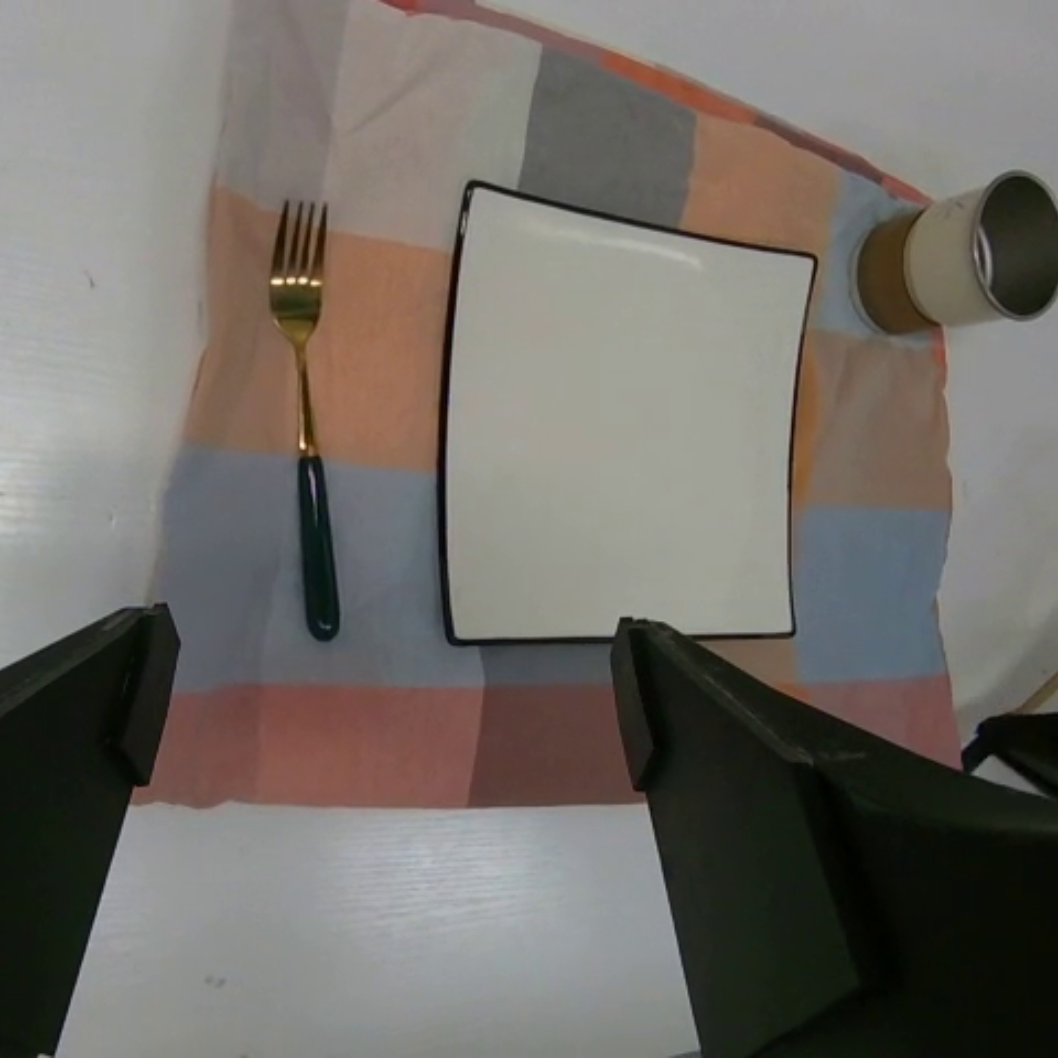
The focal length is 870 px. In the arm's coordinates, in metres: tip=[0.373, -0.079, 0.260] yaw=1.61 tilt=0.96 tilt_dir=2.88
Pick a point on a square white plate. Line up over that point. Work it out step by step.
Square white plate: pixel (622, 364)
Where the gripper would land: (192, 584)
Offset right in the image ~ 0.210 m
Offset up in the image ~ 0.111 m
Image right, in the arm's axes = (cos(yaw), sin(yaw)) = (cos(1.61), sin(1.61)) = (-0.039, 0.999)
Image up, in the arm's axes = (-sin(yaw), cos(yaw)) = (-0.999, -0.039)
Move = offset right * image right + offset up * image up = 0.210 * (-0.039, 0.999) + 0.111 * (-0.999, -0.039) = (-0.119, 0.205) m
Target = tip + move = (0.373, -0.079) + (-0.119, 0.205) = (0.254, 0.126) m
Distance to move = sqrt((-0.119)**2 + 0.205**2) = 0.237 m
Lined up before moving (within 0.02 m)? 0.237 >= 0.02, so no
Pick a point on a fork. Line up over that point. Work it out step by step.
Fork: pixel (298, 258)
Where the gripper would land: (192, 584)
Offset right in the image ~ 0.037 m
Offset up in the image ~ 0.135 m
Image right, in the arm's axes = (cos(yaw), sin(yaw)) = (cos(1.61), sin(1.61)) = (-0.039, 0.999)
Image up, in the arm's axes = (-sin(yaw), cos(yaw)) = (-0.999, -0.039)
Move = offset right * image right + offset up * image up = 0.037 * (-0.039, 0.999) + 0.135 * (-0.999, -0.039) = (-0.136, 0.032) m
Target = tip + move = (0.373, -0.079) + (-0.136, 0.032) = (0.237, -0.047) m
Distance to move = sqrt((-0.136)**2 + 0.032**2) = 0.140 m
Lined up before moving (within 0.02 m)? 0.140 >= 0.02, so no
